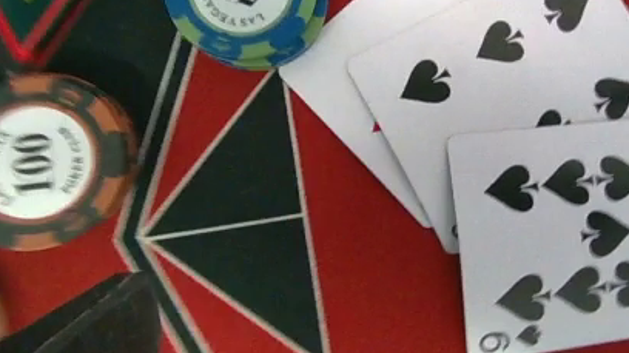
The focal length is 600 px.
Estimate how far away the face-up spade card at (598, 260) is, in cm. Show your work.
Real span ≈ 6.1 cm
Edges: (586, 126), (606, 341)
Span in pixels = √((606 − 586)² + (341 − 126)²) = 216 px
Depth = focal length × real span ÷ span in pixels = 600 × 6.1 ÷ 216 = 16.9 cm
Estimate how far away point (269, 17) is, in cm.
15.9
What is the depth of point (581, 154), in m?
0.174
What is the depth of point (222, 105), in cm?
16.3
